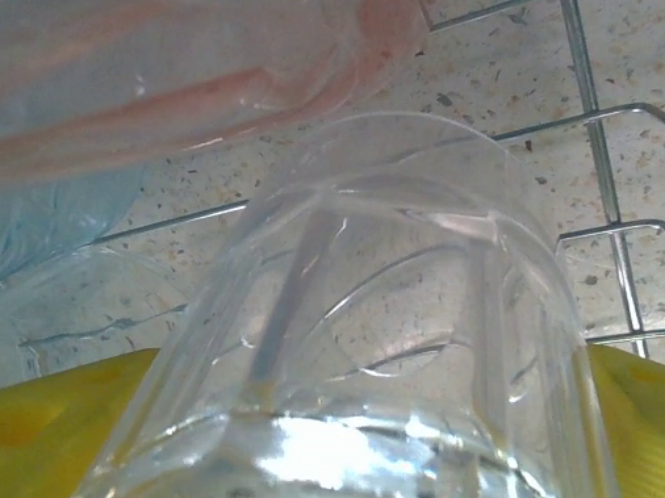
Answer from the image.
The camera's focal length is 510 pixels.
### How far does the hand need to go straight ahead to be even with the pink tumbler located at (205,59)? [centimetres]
9.0 cm

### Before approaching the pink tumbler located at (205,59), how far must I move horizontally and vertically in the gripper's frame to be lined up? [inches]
left 2.0 in, up 1.5 in

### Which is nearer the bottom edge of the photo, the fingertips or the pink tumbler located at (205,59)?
the fingertips

